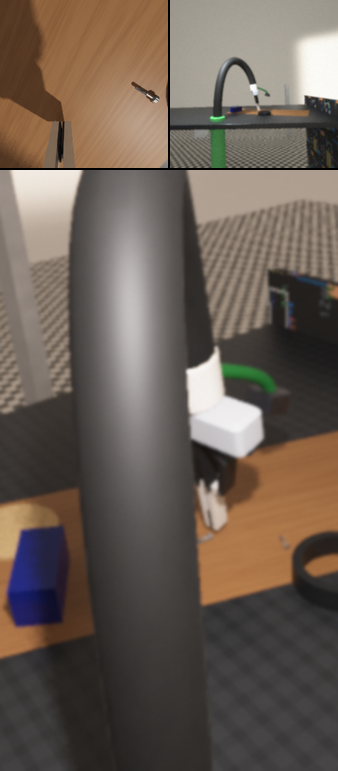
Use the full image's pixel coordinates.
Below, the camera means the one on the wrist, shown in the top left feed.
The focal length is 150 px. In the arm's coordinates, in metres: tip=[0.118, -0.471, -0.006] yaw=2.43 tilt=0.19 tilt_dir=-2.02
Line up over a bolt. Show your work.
Bolt: pixel (152, 97)
Where the gripper would land: (64, 120)
Gap right in the picture ~ 0.074 m
Gap up in the picture ~ 0.023 m
Picture right, in the arm's axes = (cos(yaw), sin(yaw)) = (cos(2.43), sin(2.43)) = (-0.757, 0.653)
Picture up, in the arm's axes = (-sin(yaw), cos(yaw)) = (-0.653, -0.757)
Move = gap right * picture right + gap up * picture up = 0.074 * (-0.757, 0.653) + 0.023 * (-0.653, -0.757) = (-0.071, 0.031) m
Target = tip + move = (0.118, -0.471) + (-0.071, 0.031) = (0.047, -0.440) m
Distance to move = sqrt((-0.071)**2 + 0.031**2) = 0.077 m
Already lined up (within 0.02 m)? 0.077 >= 0.02, so no
